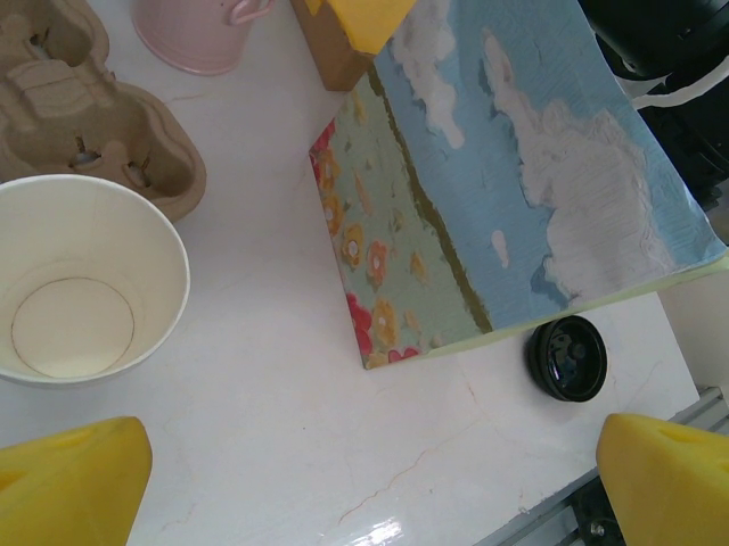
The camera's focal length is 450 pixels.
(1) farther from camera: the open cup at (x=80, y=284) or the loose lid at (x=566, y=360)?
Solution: loose lid
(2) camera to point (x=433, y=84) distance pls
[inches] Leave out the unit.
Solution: 10.0
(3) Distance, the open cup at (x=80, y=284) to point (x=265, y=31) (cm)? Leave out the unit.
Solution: 31.0
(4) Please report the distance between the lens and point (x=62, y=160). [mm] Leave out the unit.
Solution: 295
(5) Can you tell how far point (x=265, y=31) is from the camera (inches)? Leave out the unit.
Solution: 17.3
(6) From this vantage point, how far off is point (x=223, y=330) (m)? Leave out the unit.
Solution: 0.327
